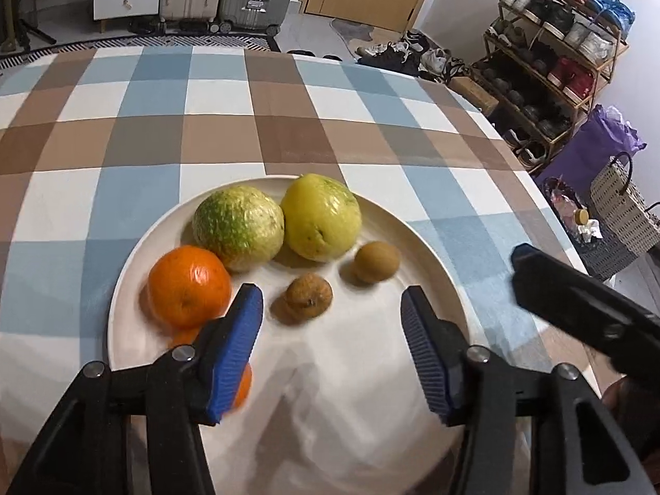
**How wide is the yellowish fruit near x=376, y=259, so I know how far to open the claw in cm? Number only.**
3.1

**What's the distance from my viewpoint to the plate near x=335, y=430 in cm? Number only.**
15.3

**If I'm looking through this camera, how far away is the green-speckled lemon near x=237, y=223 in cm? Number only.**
16.7

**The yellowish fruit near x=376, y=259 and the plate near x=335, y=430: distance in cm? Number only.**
11.2

